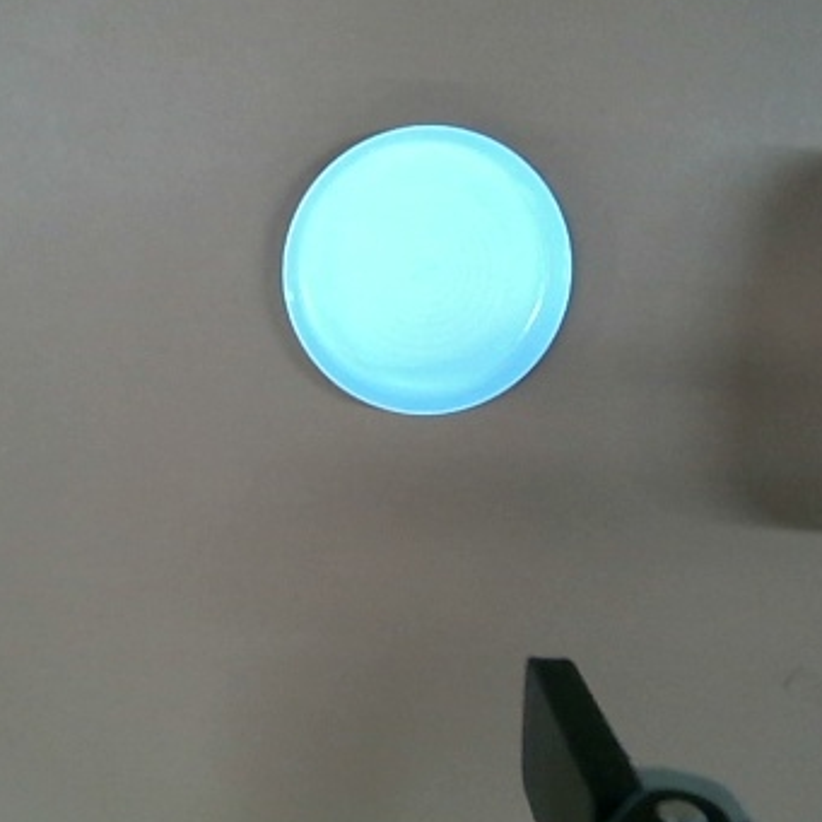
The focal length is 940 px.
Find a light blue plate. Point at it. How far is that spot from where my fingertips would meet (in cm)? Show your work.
Where the fingertips would meet: at (248, 710), depth ~ 16.4 cm
Light blue plate: at (430, 244), depth ~ 61.2 cm
Forward = object depth - fingertip depth = 61.2 - 16.4 = 44.8 cm
Right of the fingertips ~ 9.1 cm
Down from the fingertips ~ -13.6 cm
Distance = sqrt(forward**2 + right**2 + down**2) = sqrt(44.8**2 + 9.1**2 + (-13.6)**2) = 47.7 cm
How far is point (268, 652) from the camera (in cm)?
65.6
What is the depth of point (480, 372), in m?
0.62
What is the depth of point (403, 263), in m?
0.61
